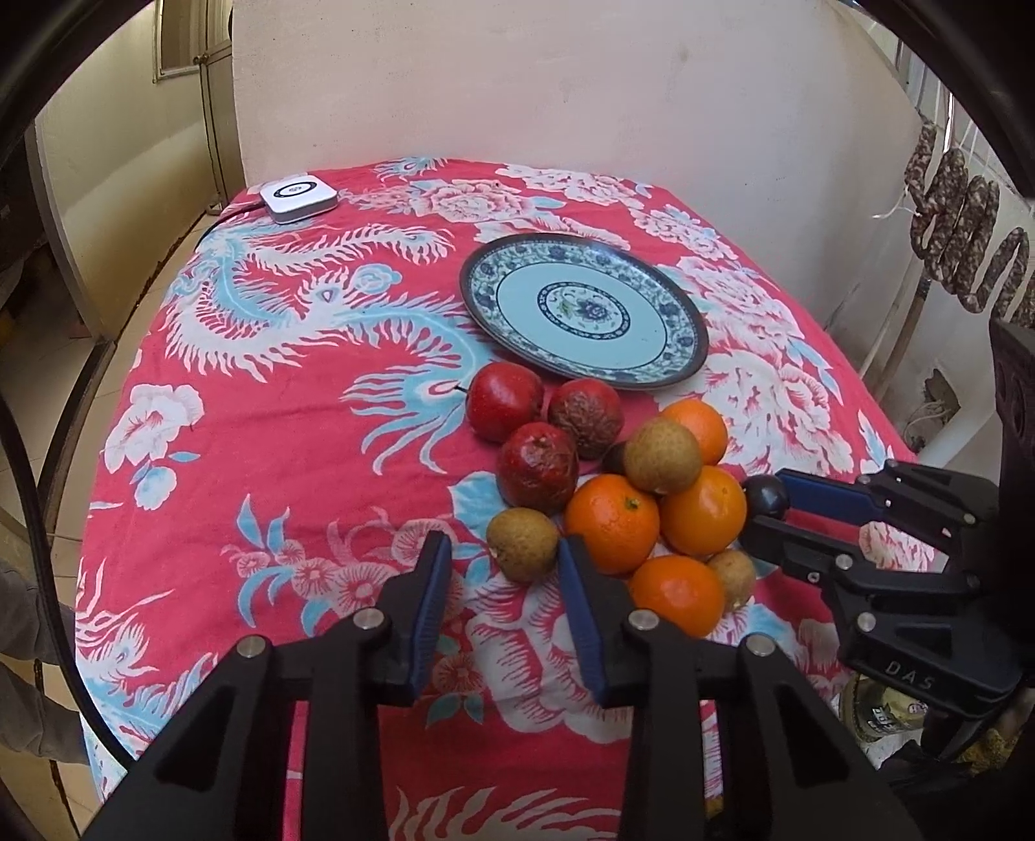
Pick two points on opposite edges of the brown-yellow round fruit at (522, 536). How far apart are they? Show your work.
True span ~ 2.4 cm
Edges: (522, 508), (522, 583)
Span in the image = 583 - 508 = 75 px
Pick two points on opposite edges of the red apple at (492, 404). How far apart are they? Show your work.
True span ~ 3.2 cm
Edges: (467, 421), (536, 375)
Span in the image = sqrt((536 - 467)**2 + (421 - 375)**2) = 83 px
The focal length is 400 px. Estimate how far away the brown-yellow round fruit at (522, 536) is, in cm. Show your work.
Depth = focal length * true span / span in the image = 400 * 2.4 / 75 = 12.8 cm
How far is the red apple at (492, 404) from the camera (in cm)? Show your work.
Depth = focal length * true span / span in the image = 400 * 3.2 / 83 = 15.4 cm
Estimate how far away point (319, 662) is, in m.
0.062
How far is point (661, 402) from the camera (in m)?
0.189
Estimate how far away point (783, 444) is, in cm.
18.5
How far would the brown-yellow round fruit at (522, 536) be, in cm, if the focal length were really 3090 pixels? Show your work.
Depth = focal length * true span / span in the image = 3090 * 2.4 / 75 = 98.9 cm
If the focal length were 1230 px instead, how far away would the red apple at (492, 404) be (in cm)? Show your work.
Depth = focal length * true span / span in the image = 1230 * 3.2 / 83 = 47.4 cm
